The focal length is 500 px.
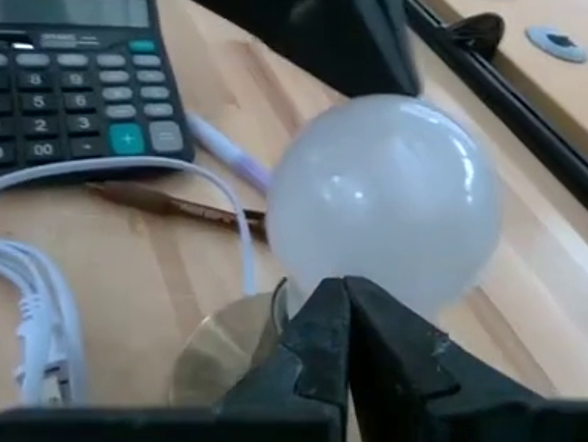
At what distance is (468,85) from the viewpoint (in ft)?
1.508

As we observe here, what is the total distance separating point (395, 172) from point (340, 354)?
63 mm

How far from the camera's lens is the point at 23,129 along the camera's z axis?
26.9 cm

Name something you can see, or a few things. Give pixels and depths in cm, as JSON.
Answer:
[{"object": "bulb", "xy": [386, 200], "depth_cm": 12.2}]

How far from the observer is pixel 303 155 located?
0.133 meters

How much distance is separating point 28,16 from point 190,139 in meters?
0.131

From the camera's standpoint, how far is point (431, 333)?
0.077m

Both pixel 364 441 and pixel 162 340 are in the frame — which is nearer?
pixel 364 441

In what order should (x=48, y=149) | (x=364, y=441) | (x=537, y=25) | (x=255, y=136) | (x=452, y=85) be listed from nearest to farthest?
(x=364, y=441)
(x=48, y=149)
(x=255, y=136)
(x=452, y=85)
(x=537, y=25)

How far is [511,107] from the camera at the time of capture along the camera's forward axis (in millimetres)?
426

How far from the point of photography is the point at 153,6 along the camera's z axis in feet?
1.140

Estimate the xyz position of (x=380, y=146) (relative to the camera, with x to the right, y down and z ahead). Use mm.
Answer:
(21, -19, 125)

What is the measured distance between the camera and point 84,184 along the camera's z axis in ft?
0.897

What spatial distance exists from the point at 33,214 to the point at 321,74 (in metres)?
0.190

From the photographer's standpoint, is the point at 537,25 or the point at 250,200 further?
the point at 537,25

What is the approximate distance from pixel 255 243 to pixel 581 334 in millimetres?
195

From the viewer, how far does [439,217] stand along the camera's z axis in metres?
0.123

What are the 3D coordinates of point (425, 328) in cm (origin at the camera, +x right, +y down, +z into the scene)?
(2.1, 1.7, 7.9)
